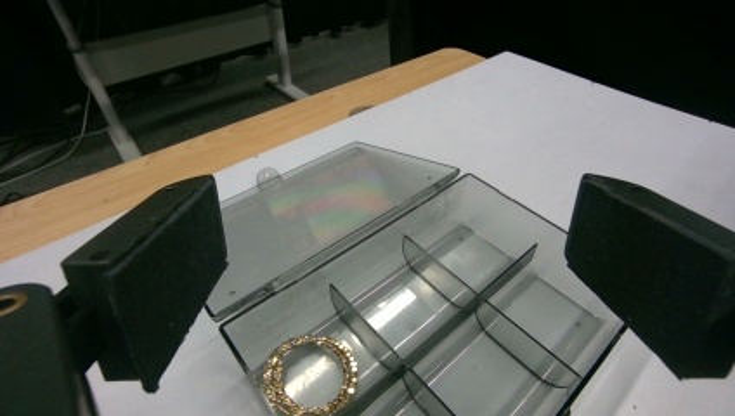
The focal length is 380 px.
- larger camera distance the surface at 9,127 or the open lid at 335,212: surface at 9,127
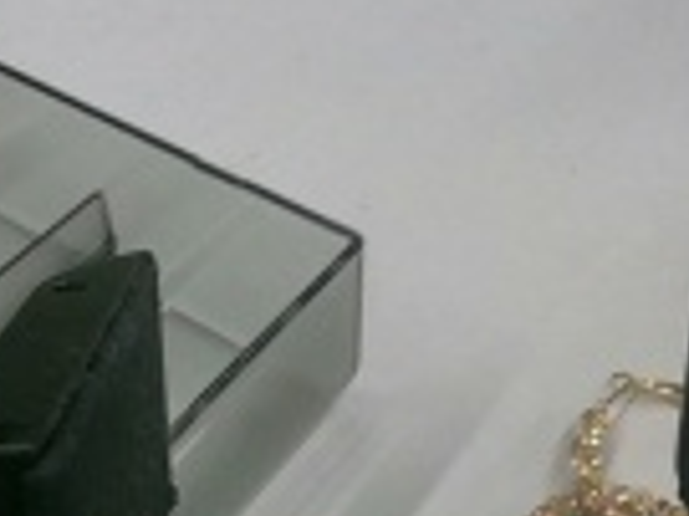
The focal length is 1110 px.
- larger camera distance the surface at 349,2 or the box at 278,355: surface at 349,2
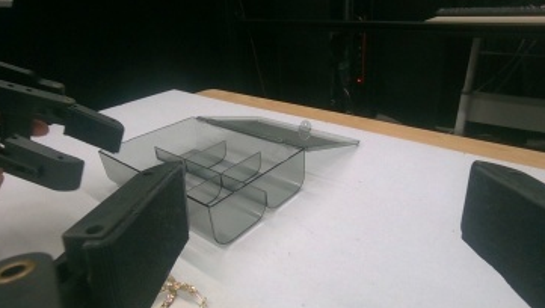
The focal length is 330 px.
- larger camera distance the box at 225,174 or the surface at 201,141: surface at 201,141
